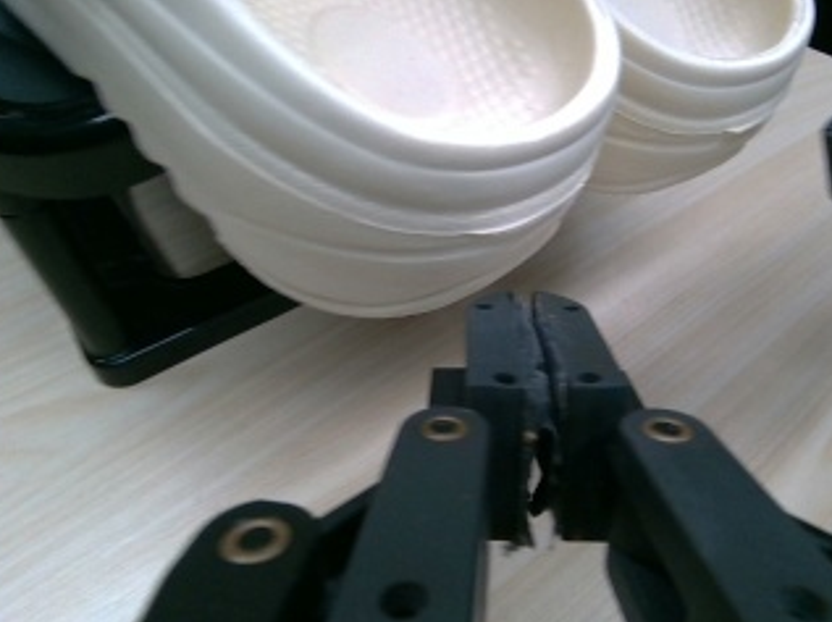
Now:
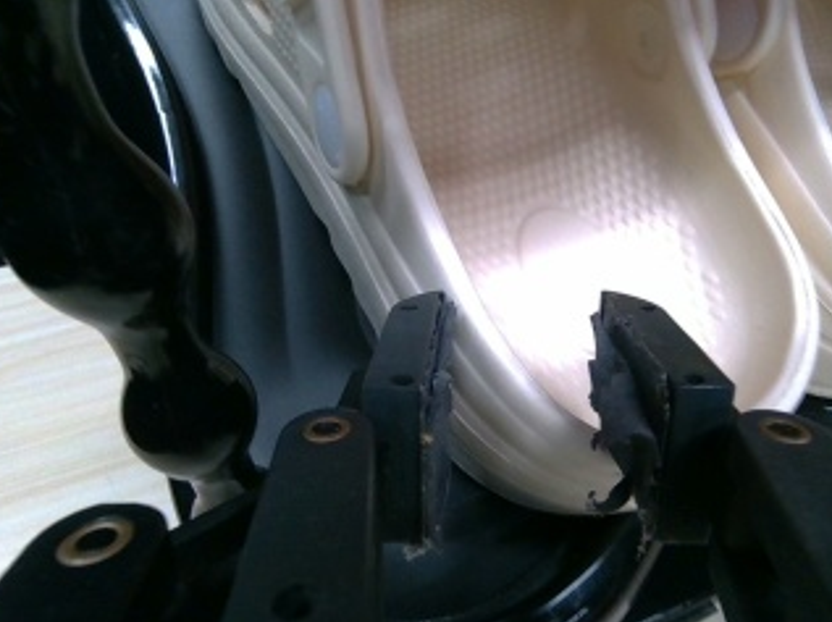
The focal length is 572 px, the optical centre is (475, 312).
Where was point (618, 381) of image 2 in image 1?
on the gripper
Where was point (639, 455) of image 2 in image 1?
on the gripper
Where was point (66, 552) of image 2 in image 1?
on the gripper
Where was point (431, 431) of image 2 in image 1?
on the gripper
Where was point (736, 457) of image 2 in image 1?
on the gripper
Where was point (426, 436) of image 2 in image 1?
on the gripper
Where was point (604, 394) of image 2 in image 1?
on the gripper
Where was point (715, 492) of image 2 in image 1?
on the gripper
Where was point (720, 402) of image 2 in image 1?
on the gripper
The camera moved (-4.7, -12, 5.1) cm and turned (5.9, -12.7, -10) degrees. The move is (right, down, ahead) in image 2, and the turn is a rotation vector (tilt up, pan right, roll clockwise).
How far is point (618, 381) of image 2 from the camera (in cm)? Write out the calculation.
In image 1: it moves with the camera, so can't triangulate
Depth ≈ 8.9 cm
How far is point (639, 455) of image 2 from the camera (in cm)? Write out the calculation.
In image 1: it moves with the camera, so can't triangulate
Depth ≈ 7.8 cm
